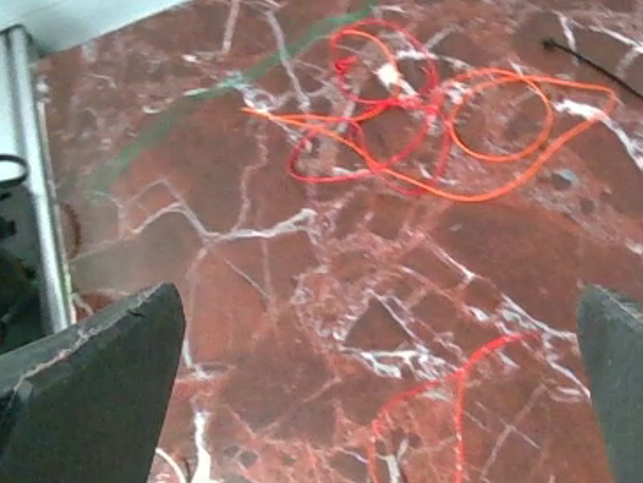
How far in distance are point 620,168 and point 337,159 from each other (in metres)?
0.207

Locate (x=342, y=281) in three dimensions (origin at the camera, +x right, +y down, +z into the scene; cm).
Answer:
(1.5, 2.7, 47.5)

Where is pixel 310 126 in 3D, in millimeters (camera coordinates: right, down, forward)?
(-8, -92, 550)

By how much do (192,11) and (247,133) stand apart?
17.0cm

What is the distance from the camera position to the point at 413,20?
0.585 meters

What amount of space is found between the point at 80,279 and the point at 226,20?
10.70 inches

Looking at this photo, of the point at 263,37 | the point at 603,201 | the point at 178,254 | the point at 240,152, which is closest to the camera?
the point at 603,201

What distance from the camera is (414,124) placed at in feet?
1.732

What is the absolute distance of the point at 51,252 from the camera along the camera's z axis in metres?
0.537

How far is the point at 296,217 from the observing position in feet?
1.670

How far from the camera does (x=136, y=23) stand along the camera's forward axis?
0.662 meters

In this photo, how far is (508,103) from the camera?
1.698ft

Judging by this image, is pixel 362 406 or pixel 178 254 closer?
pixel 362 406

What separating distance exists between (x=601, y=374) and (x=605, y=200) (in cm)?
36.4

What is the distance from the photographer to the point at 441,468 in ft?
1.307

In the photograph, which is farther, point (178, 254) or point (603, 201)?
point (178, 254)

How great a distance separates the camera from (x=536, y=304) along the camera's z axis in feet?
1.421

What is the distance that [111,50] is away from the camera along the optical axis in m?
0.650

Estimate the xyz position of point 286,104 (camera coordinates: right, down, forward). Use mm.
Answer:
(-28, -112, 567)

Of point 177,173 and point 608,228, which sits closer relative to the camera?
point 608,228

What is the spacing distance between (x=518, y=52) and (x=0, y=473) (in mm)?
529

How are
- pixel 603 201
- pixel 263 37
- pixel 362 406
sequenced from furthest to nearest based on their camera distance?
1. pixel 263 37
2. pixel 603 201
3. pixel 362 406

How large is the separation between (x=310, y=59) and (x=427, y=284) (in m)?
0.239
